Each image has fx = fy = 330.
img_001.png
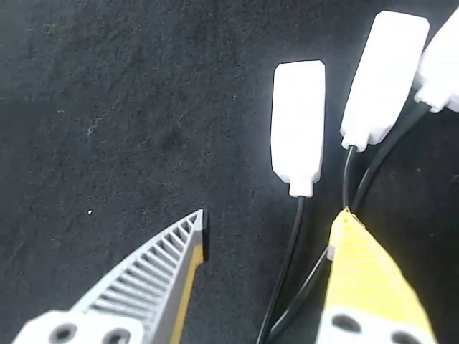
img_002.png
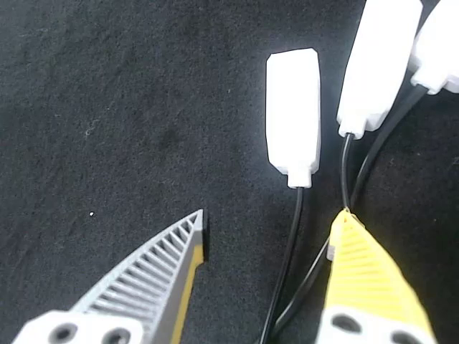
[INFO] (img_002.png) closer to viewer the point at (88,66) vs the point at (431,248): point at (431,248)
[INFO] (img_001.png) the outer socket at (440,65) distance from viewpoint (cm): 13.5
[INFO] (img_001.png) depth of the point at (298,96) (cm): 13.9
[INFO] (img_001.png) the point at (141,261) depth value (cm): 9.7
